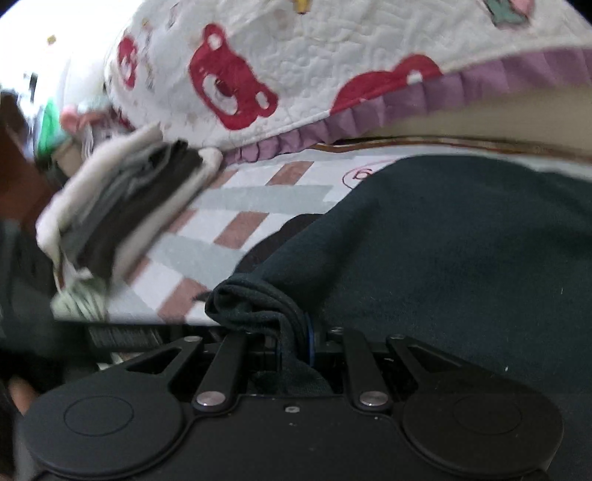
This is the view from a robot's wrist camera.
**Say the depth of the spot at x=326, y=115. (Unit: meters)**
I'd say 0.411 meters.

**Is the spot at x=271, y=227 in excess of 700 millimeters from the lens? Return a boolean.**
False

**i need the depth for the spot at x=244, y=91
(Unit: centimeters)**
That's 47.9 centimeters.

